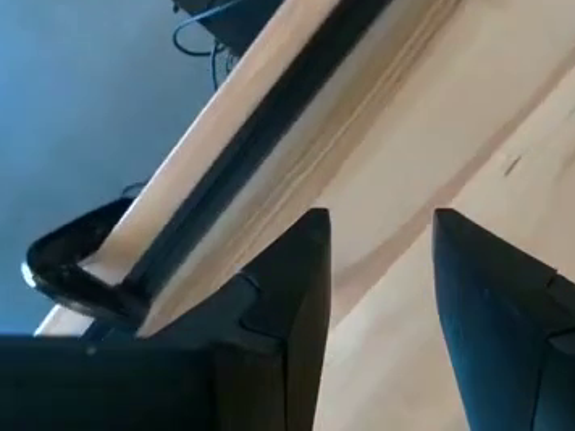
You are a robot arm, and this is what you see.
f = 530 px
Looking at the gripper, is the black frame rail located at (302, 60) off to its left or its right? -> left
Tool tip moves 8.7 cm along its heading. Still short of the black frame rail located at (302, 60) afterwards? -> yep
